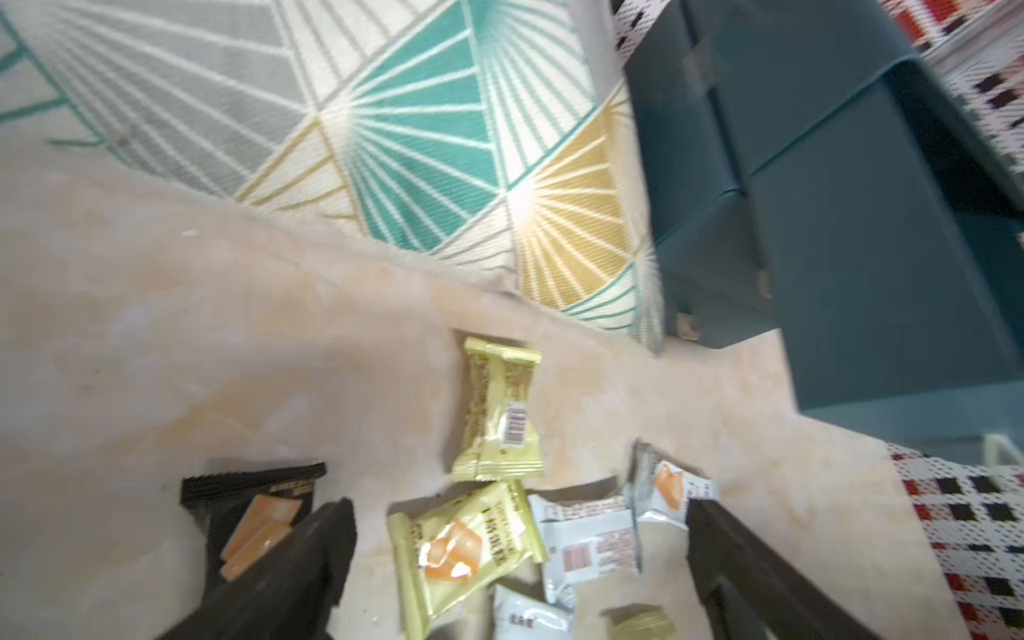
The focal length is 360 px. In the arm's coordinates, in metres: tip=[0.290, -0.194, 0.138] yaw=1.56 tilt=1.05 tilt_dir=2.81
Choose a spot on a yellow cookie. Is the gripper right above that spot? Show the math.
Yellow cookie: pixel (464, 548)
Where the gripper would land: (409, 523)
Error right in the picture ~ 0.030 m
Error up in the picture ~ -0.011 m
Picture right, in the arm's axes = (cos(yaw), sin(yaw)) = (cos(1.56), sin(1.56)) = (0.011, 1.000)
Picture up, in the arm's axes = (-sin(yaw), cos(yaw)) = (-1.000, 0.011)
Move = error right * picture right + error up * picture up = 0.030 * (0.011, 1.000) + (-0.011) * (-1.000, 0.011) = (0.011, 0.030) m
Target = tip + move = (0.290, -0.194) + (0.011, 0.030) = (0.301, -0.164) m
Distance to move = sqrt(0.011**2 + 0.030**2) = 0.032 m
Lined up (within 0.02 m)? 0.032 >= 0.02, so no
